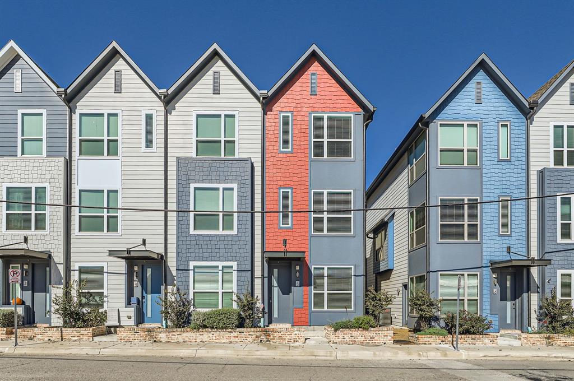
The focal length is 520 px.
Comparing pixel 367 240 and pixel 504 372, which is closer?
pixel 504 372

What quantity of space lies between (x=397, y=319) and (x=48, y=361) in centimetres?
1587

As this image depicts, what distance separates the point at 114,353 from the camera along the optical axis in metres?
16.1

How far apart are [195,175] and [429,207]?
908cm

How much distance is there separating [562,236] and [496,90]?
634 cm

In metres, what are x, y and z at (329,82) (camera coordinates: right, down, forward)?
(1.76, -4.50, 21.41)

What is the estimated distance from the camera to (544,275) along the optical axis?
65.9 ft

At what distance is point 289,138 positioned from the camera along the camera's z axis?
21.2 metres

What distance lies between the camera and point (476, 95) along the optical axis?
68.5 ft

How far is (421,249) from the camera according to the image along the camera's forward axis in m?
21.3

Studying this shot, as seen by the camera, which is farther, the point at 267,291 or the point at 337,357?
the point at 267,291

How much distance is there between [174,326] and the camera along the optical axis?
19.0 m

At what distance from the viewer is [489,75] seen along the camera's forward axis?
68.8 ft

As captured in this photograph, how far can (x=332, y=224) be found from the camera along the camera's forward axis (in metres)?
20.8

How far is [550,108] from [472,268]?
7369mm

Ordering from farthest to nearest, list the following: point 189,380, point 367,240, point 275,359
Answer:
point 367,240 > point 275,359 > point 189,380

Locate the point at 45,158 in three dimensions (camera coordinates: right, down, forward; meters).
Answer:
(-9.61, -1.26, 20.48)

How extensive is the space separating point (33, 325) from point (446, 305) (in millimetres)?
16064

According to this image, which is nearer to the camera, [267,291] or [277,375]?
[277,375]

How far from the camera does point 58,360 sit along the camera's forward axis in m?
14.8

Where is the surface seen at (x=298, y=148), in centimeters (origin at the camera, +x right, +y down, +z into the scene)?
(47, -173, 2109)

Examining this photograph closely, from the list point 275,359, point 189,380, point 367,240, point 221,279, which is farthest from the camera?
point 367,240

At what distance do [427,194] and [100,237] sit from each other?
13126 millimetres
